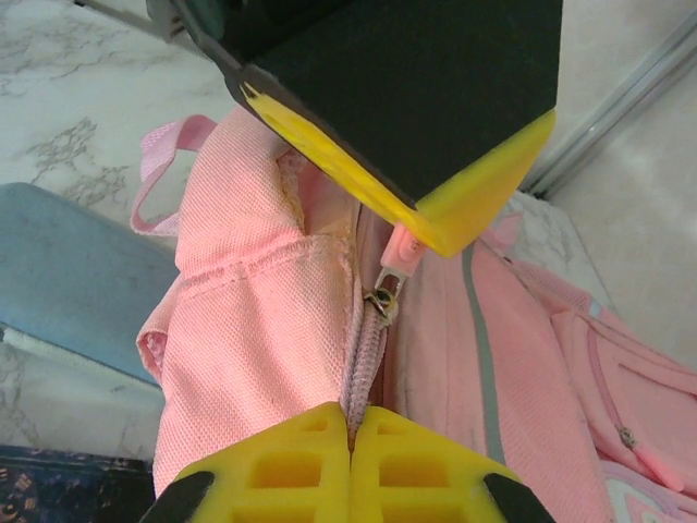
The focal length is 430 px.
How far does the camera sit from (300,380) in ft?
0.324

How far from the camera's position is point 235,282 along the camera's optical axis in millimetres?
113

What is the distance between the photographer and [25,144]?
294mm

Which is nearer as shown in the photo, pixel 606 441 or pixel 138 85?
pixel 606 441

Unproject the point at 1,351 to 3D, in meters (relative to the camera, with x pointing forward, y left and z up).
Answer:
(0.214, 0.174, -0.043)

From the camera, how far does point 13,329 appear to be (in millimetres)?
195

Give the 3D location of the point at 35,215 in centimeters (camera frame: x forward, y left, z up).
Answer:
(22.6, 16.7, 2.7)

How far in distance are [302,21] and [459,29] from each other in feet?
0.083

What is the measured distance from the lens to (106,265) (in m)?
0.230

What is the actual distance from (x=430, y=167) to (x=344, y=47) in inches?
1.00

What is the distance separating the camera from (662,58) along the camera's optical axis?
52.5cm

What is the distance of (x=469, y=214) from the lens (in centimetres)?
9.2

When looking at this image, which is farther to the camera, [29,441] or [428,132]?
[29,441]

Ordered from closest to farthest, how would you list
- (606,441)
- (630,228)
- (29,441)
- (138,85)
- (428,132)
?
(428,132) → (29,441) → (606,441) → (138,85) → (630,228)

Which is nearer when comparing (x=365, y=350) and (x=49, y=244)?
(x=365, y=350)

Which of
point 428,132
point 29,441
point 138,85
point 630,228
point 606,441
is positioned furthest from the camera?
point 630,228

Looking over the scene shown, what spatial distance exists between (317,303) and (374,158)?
4.1 cm

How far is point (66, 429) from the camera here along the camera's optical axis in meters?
0.206

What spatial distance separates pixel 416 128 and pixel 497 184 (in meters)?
0.026

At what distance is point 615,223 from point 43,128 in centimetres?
62.4

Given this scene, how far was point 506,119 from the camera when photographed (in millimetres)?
80

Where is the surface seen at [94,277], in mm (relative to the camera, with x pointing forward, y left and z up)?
(223, 133, -6)
